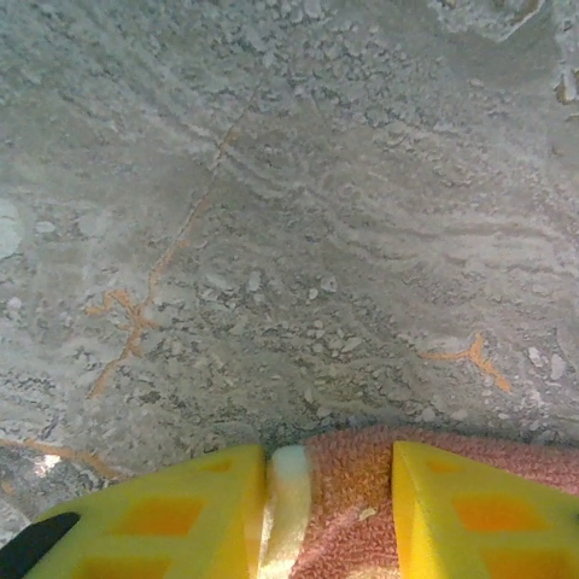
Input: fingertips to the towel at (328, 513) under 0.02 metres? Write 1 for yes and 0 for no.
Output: 1
